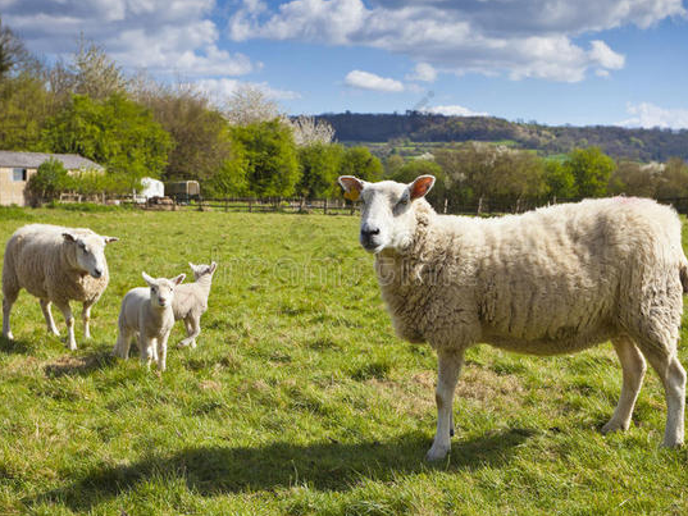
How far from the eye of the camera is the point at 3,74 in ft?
92.9

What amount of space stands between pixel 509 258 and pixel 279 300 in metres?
5.82

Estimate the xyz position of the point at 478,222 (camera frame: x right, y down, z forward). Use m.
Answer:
(1.35, -0.36, 4.73)

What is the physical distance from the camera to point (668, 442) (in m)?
3.87

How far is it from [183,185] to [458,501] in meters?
56.9

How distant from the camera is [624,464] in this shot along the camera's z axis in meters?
3.51

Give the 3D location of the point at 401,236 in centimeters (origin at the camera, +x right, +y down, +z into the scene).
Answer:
(51, -20, 423)

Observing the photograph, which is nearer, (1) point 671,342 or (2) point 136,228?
(1) point 671,342

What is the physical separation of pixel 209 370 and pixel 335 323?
2.59 m

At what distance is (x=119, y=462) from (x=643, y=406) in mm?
4824

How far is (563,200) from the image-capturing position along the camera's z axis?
4847 cm

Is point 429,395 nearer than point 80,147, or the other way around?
point 429,395

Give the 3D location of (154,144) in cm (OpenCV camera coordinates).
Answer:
(-2042, -1228, 5081)

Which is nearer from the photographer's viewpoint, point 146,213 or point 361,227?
point 361,227

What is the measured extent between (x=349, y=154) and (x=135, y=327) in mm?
66036

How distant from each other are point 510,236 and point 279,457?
9.20 ft

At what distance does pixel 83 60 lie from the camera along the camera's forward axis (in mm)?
55195

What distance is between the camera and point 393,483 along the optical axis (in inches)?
137

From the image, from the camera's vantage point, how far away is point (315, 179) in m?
67.9

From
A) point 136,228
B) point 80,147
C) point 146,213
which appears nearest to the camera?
point 136,228

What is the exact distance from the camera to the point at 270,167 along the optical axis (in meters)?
60.3

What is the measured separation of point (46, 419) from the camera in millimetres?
4461

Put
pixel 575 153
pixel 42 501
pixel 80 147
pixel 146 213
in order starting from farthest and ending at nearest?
pixel 575 153
pixel 80 147
pixel 146 213
pixel 42 501
